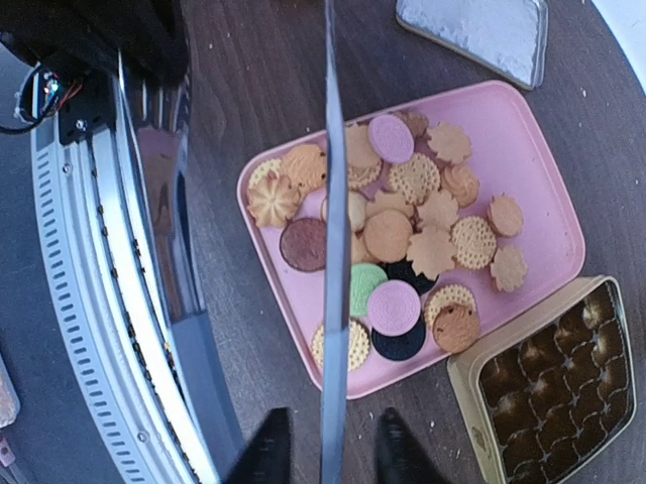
(1) Imagine arms parked at each side of the frame. Which arm, right or left, would need to stretch more to reach the pink tray at (x=512, y=161)?
Solution: left
(2) If the camera had to dodge the pink tray at (x=512, y=161), which way should it dodge, right or left?
Solution: left
